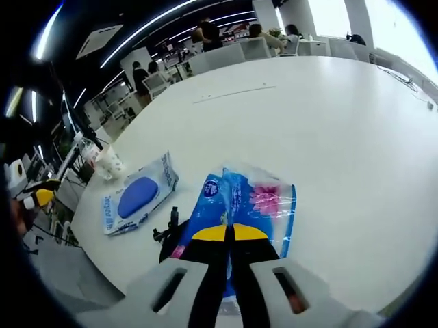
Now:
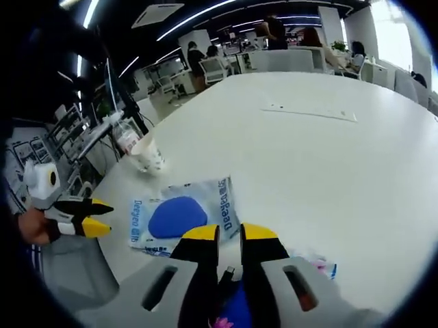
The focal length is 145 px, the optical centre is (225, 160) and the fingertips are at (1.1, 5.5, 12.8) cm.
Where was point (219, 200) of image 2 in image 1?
[163, 169]
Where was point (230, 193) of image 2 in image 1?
[169, 160]
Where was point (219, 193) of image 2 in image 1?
[162, 164]
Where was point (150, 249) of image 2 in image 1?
[122, 228]
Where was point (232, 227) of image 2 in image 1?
[172, 180]
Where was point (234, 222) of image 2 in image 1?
[173, 176]
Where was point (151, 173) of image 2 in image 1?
[115, 176]
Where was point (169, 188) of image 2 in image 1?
[128, 177]
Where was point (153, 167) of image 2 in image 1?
[115, 169]
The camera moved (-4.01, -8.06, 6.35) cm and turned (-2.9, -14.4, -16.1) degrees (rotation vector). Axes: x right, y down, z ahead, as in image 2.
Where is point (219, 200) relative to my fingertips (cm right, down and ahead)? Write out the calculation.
Same point in image 1: (163, 169)
Lens distortion: small
Corrected for the turn = (163, 169) rotated by (2.9, 14.4, 16.1) degrees = (203, 150)
Disparity in y = 150 - 200 = -50 px
Pixels from centre = 150 - 160 = -10 px
Depth = (focal length * move down - pixels from centre * move ahead) / disparity = (145 * (-8.06) - (-10) * 6.35) / (-50) = (-1168.7 - (-63.5)) / (-50) = -1105.2 / (-50) = 22.1 cm
Right of the camera ≈ -1.0 cm
Down from the camera ≈ 6.4 cm
Offset = (right, down, depth) - fingertips = (-1.0, 6.4, 22.1) - (1.1, 5.5, 12.8) = (-2.1, 0.9, 9.3) cm
Would closing now pinch that exact spot? no
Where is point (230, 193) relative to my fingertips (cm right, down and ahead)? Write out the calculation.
Same point in image 1: (169, 160)
Lens distortion: small
Corrected for the turn = (169, 160) rotated by (2.9, 14.4, 16.1) degrees = (210, 143)
Disparity in y = 143 - 193 = -50 px
Pixels from centre = 143 - 160 = -17 px
Depth = (focal length * move down - pixels from centre * move ahead) / disparity = (145 * (-8.06) - (-17) * 6.35) / (-50) = (-1168.7 - (-107.95)) / (-50) = -1060.75 / (-50) = 21.2 cm
Right of the camera ≈ 0.8 cm
Down from the camera ≈ 5.0 cm
Offset = (right, down, depth) - fingertips = (0.8, 5.0, 21.2) - (1.1, 5.5, 12.8) = (-0.3, -0.5, 8.4) cm
Would closing now pinch that exact spot? no
